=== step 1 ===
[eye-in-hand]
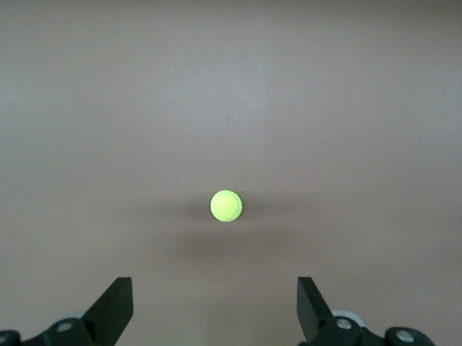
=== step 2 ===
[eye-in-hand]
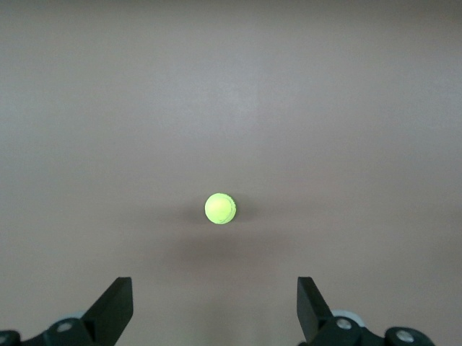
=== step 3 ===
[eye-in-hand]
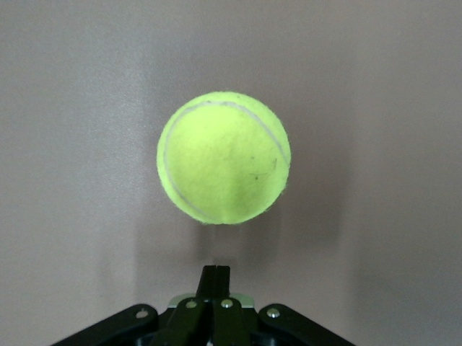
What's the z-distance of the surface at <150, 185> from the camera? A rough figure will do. around 17 cm
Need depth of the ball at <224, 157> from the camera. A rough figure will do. around 12 cm
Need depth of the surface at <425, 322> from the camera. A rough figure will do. around 20 cm
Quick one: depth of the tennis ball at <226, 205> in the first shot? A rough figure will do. around 57 cm
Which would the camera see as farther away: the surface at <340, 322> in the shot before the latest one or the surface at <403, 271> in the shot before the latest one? the surface at <403, 271> in the shot before the latest one
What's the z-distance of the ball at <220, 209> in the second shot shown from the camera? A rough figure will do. around 58 cm
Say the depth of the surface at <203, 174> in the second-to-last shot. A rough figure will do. around 62 cm
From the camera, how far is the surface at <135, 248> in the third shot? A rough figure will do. around 17 cm
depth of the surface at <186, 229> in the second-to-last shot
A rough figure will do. around 64 cm
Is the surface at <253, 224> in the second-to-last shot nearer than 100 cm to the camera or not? yes
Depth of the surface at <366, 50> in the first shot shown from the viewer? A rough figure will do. around 58 cm
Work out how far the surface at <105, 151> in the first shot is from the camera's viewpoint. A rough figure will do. around 60 cm
